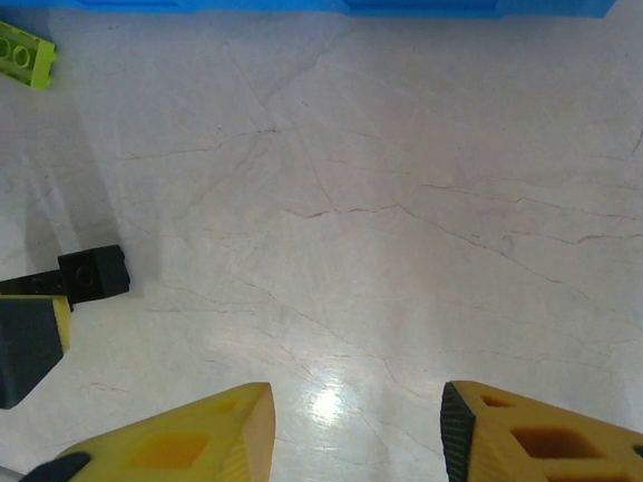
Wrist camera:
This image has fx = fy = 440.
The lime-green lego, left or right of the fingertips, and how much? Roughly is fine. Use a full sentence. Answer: The TCP must translate sideways to align with the lime-green lego, by 21 centimeters to the left.
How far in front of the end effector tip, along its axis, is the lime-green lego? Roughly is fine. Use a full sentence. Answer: The gripper's remaining advance to be level with the lime-green lego is 23 centimeters.
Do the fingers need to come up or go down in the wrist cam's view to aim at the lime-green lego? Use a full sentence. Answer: In this camera frame, the fingers aim at the lime-green lego once they move up.
